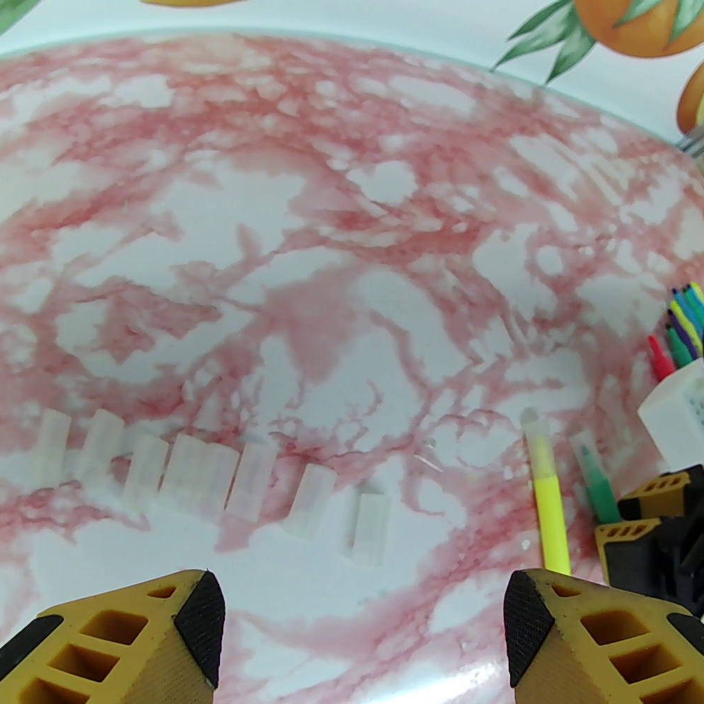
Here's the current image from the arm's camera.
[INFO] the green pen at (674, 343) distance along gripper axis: 25.0 cm
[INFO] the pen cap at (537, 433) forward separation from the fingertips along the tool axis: 15.8 cm
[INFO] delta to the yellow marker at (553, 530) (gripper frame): right by 12.3 cm, then down by 12.0 cm, then forward by 11.3 cm
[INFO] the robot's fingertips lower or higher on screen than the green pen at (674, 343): lower
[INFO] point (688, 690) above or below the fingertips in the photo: below
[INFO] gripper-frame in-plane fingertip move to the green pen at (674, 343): right by 29.6 cm, then down by 6.4 cm
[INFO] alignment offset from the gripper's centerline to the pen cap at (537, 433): right by 11.9 cm, then down by 8.0 cm
